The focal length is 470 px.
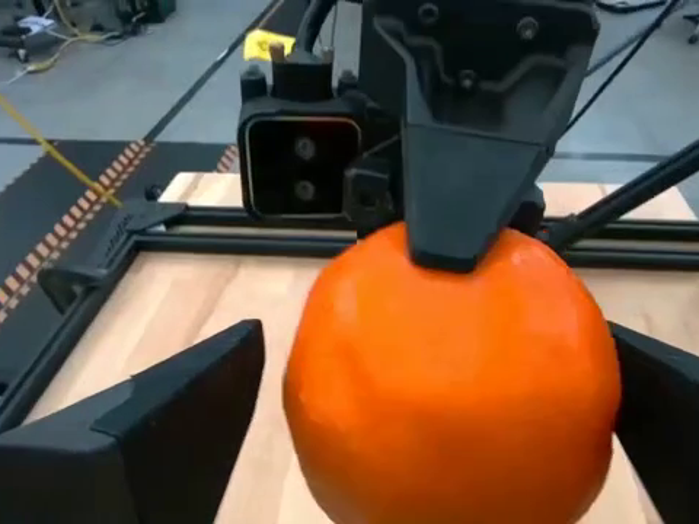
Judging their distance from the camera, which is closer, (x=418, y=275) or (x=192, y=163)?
(x=418, y=275)

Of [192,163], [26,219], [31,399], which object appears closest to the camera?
[31,399]

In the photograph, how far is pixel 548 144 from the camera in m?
0.096

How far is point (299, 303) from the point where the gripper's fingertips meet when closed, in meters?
0.430

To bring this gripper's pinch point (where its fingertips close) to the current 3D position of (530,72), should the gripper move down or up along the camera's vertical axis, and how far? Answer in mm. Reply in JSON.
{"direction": "up", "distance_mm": 65}

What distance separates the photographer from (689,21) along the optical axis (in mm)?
3636

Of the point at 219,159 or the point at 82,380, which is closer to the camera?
the point at 82,380

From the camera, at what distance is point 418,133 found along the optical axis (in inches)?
3.77

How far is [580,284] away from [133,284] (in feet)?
1.872

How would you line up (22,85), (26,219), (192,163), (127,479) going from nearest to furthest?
(127,479), (26,219), (192,163), (22,85)

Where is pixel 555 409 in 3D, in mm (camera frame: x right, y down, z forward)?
(33, 23, 72)

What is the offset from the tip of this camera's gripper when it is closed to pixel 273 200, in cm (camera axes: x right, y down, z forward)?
(-4.8, -4.4, 7.9)

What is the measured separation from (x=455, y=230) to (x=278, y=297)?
1.544 feet

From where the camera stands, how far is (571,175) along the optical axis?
2.236 meters

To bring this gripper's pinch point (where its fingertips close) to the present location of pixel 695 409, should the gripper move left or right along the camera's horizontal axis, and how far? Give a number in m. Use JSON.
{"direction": "right", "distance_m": 0.038}

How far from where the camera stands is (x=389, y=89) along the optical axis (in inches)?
4.96

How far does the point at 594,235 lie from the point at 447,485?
0.568 m

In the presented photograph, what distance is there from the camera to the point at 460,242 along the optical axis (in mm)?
79

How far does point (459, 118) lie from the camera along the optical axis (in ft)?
0.326

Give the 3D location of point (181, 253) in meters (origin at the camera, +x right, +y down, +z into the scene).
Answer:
(-0.210, -0.010, 0.608)

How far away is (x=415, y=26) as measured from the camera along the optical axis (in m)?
0.117

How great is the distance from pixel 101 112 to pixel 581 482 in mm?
3456

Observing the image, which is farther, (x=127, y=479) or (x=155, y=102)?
(x=155, y=102)

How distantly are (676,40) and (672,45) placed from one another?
0.159 meters

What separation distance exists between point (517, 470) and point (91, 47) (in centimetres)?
475.8

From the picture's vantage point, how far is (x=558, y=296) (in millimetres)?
80

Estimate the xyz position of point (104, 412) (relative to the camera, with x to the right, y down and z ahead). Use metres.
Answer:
(-0.035, 0.021, 0.069)
